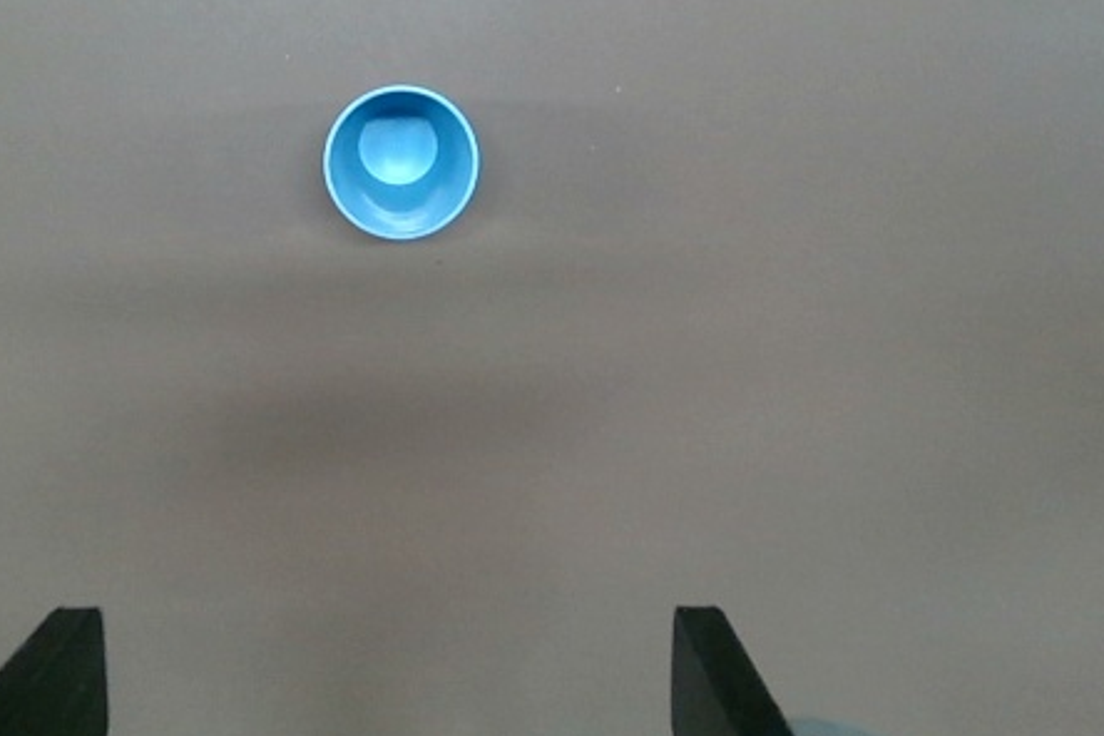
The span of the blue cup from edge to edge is 9 cm.
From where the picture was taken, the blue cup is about 58 cm away.
